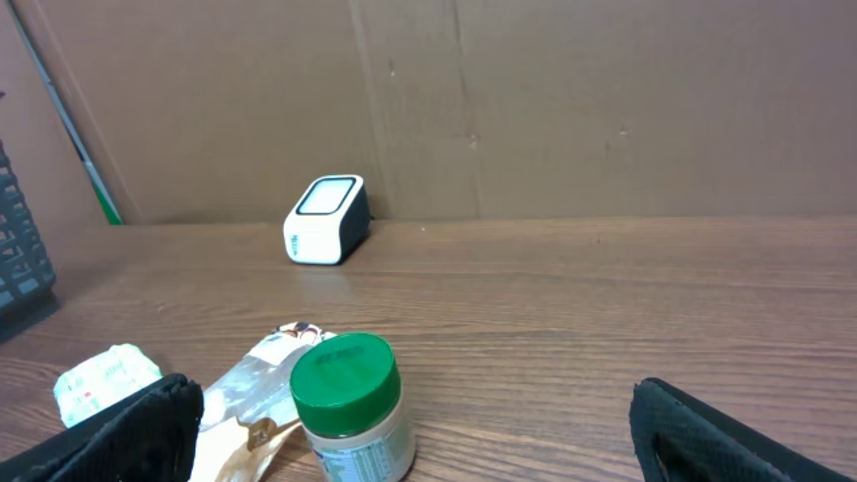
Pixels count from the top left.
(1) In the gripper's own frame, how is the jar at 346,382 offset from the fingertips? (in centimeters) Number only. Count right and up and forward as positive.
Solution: (-4.7, -11.1, 12.5)
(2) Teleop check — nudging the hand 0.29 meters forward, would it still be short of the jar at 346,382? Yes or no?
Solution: no
